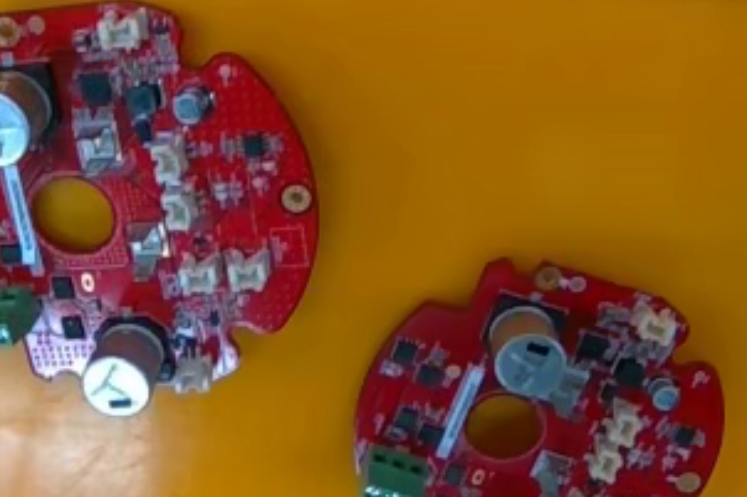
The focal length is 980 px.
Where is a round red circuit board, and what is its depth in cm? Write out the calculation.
Pixel: (617, 441)
Edge pixels: (375, 361), (702, 488)
Size in the image = sqrt((702 - 375)^2 + (488 - 361)^2) = 351 px
Real size: about 9.1 cm
Distance from the camera = focal length * real size / size in the image = 980 * 9.1 / 351 = 25.4 cm
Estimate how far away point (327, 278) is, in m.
0.236
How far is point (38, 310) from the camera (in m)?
0.226
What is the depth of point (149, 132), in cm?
20.3
